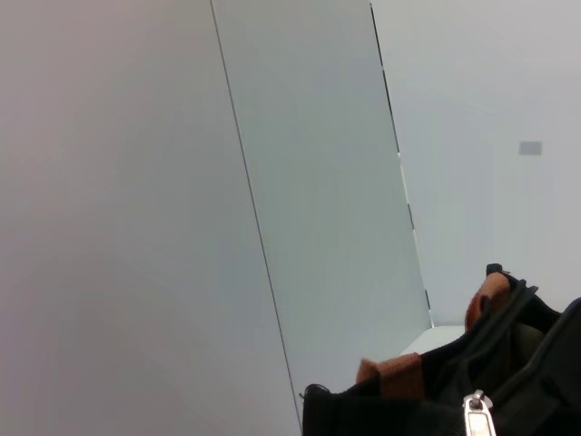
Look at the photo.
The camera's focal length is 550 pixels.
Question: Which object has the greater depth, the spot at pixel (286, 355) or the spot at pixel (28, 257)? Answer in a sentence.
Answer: The spot at pixel (286, 355), it's more distant.

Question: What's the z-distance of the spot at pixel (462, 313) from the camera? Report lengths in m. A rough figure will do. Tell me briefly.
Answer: 0.93 meters, roughly.

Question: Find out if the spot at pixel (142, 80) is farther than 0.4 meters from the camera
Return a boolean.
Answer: true

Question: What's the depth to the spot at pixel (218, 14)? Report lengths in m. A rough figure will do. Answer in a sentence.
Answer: It's about 0.62 meters away.

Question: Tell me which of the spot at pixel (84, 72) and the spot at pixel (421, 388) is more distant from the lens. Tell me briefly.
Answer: The spot at pixel (84, 72), I'd say.

